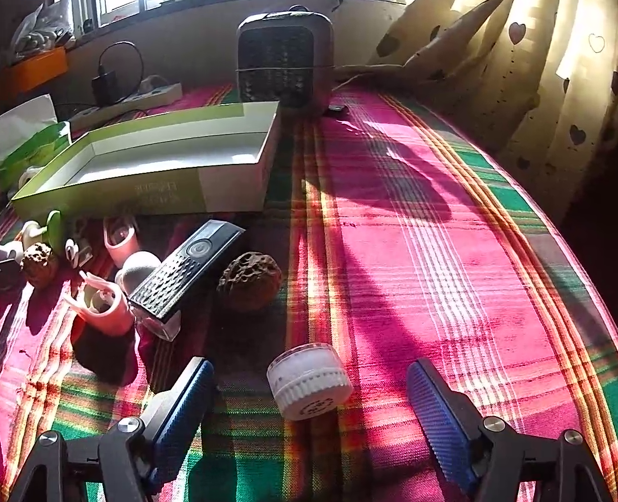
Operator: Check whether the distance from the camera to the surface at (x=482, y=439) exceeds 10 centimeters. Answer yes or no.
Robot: No
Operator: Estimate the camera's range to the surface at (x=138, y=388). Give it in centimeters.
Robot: ~10.7 centimeters
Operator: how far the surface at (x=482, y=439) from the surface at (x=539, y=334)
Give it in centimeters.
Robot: ~10.2 centimeters
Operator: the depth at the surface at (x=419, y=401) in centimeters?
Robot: ~9.4 centimeters
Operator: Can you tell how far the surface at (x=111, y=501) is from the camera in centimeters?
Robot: ~3.6 centimeters
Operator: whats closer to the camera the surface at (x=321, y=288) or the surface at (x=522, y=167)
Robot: The surface at (x=321, y=288)
